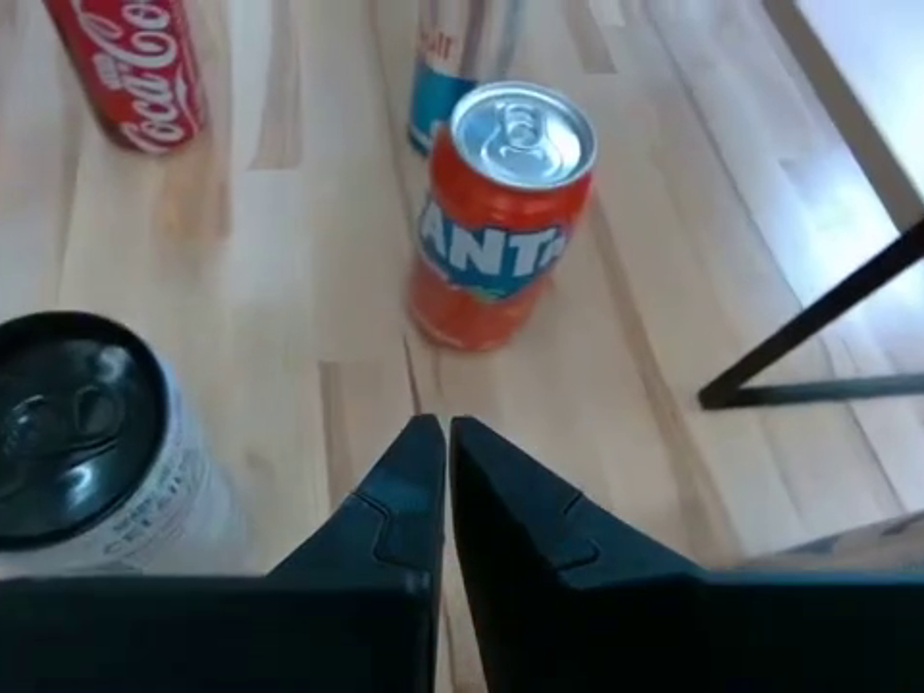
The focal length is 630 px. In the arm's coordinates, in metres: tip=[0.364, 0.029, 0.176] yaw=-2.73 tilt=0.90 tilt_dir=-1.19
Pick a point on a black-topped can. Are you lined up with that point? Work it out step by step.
Black-topped can: pixel (56, 453)
Going straight down, the gripper lands at: (409, 606)
Offset right in the picture ~ -0.083 m
Offset up in the picture ~ 0.008 m
Picture right, in the arm's axes = (cos(yaw), sin(yaw)) = (cos(-2.73), sin(-2.73)) = (-0.916, -0.400)
Picture up, in the arm's axes = (-sin(yaw), cos(yaw)) = (0.400, -0.916)
Move = offset right * picture right + offset up * picture up = -0.083 * (-0.916, -0.400) + 0.008 * (0.400, -0.916) = (0.079, 0.026) m
New position = tip + move = (0.364, 0.029) + (0.079, 0.026) = (0.443, 0.055) m
Length of the move = sqrt(0.079**2 + 0.026**2) = 0.083 m
Lined up (within 0.02 m)? 0.083 >= 0.02, so no
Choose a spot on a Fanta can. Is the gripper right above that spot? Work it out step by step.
Fanta can: pixel (499, 214)
Going straight down, the gripper lands at: (409, 606)
Offset right in the picture ~ 0.027 m
Offset up in the picture ~ 0.116 m
Picture right, in the arm's axes = (cos(yaw), sin(yaw)) = (cos(-2.73), sin(-2.73)) = (-0.916, -0.400)
Picture up, in the arm's axes = (-sin(yaw), cos(yaw)) = (0.400, -0.916)
Move = offset right * picture right + offset up * picture up = 0.027 * (-0.916, -0.400) + 0.116 * (0.400, -0.916) = (0.022, -0.117) m
New position = tip + move = (0.364, 0.029) + (0.022, -0.117) = (0.386, -0.088) m
Length of the move = sqrt(0.022**2 + (-0.117)**2) = 0.119 m
Lined up (within 0.02 m)? 0.119 >= 0.02, so no
